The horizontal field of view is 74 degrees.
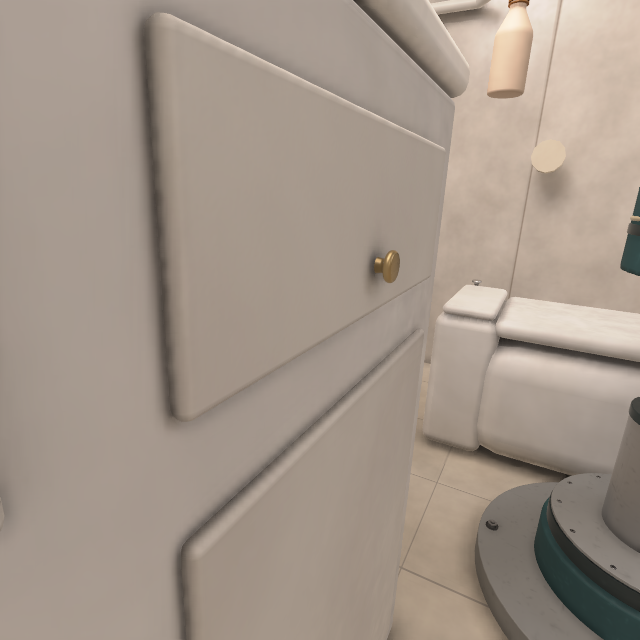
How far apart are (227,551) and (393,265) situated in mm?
203

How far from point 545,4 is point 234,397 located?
1780 millimetres

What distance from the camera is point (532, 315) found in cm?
115.4

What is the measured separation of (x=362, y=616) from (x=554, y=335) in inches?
32.72

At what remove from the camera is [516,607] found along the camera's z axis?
0.719 metres

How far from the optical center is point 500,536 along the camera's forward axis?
0.869 m

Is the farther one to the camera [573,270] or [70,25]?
[573,270]

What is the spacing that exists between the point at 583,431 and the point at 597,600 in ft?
1.494

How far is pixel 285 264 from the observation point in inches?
8.00

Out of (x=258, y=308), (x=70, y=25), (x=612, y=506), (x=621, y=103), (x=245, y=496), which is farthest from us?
(x=621, y=103)

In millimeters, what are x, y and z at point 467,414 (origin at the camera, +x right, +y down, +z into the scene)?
(416, 267, 1190)

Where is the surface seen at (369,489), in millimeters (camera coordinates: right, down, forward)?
(47, 163, 405)

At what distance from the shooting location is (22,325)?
0.368 feet

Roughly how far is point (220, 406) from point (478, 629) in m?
0.793

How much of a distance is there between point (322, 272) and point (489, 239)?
156.9 centimetres

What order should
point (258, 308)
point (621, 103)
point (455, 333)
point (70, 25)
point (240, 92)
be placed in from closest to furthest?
point (70, 25)
point (240, 92)
point (258, 308)
point (455, 333)
point (621, 103)

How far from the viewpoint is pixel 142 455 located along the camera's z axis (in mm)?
157

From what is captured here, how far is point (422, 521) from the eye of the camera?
0.963 m

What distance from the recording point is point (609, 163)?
140.6 cm

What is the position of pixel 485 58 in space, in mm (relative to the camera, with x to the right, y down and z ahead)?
(589, -931, 1501)

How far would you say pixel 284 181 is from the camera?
190 mm

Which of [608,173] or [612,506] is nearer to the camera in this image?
[612,506]

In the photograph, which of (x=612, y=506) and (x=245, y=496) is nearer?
(x=245, y=496)
